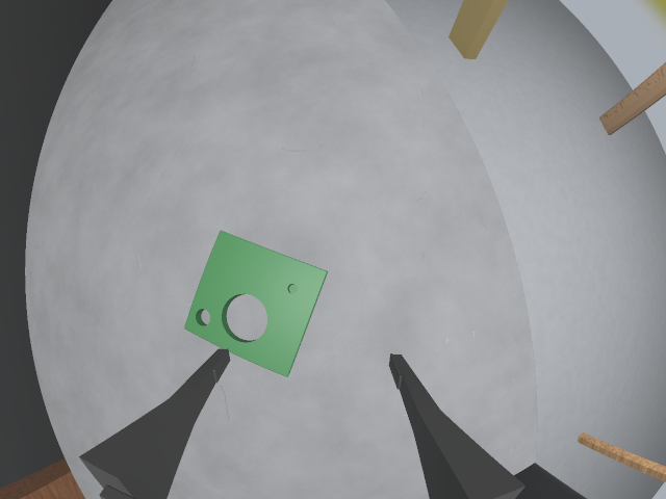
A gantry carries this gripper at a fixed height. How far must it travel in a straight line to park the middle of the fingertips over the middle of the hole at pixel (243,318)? ~4.8 cm.
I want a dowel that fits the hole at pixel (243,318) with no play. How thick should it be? ~3.2 cm.
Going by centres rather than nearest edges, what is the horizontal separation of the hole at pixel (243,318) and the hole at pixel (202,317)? ~3.0 cm.
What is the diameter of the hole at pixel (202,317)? ~1.2 cm.
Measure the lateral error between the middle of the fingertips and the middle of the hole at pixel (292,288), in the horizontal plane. ~4.2 cm.
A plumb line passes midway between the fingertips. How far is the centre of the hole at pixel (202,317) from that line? ~7.5 cm.
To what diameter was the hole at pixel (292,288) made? ~0.6 cm.
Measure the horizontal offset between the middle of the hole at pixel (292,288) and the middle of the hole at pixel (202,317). ~6.5 cm.
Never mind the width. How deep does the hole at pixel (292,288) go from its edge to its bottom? ~0.7 cm.
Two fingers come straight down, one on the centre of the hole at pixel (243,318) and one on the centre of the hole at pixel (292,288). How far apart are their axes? ~3.7 cm.
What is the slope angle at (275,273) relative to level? ~0 deg.
